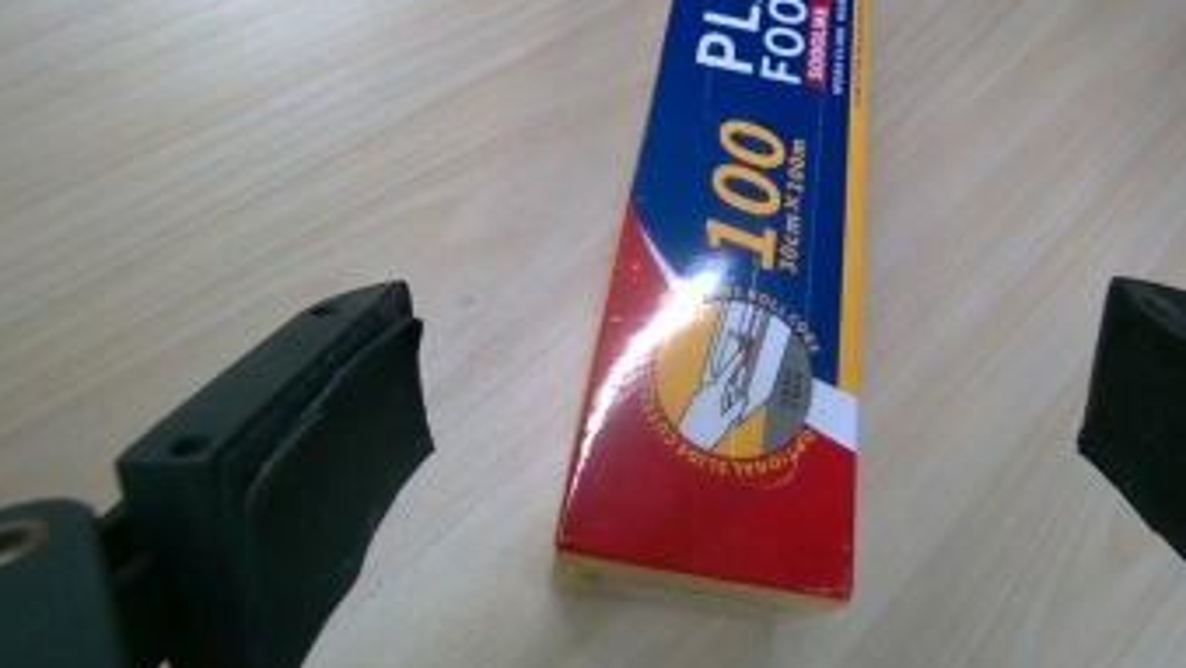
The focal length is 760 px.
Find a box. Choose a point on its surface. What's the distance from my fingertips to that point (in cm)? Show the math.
Where the fingertips would meet: at (744, 316), depth ≈ 11.4 cm
Box: at (708, 508), depth ≈ 13.0 cm
Forward = object depth - fingertip depth = 13.0 - 11.4 = 1.6 cm
Right of the fingertips ≈ -0.5 cm
Down from the fingertips ≈ 3.4 cm
Total distance = sqrt(forward^2 + right^2 + down^2) = sqrt(1.6^2 + (-0.5)^2 + 3.4^2) = 3.8 cm
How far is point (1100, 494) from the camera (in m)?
0.204
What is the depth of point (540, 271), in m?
0.204
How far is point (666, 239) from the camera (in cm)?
15.4
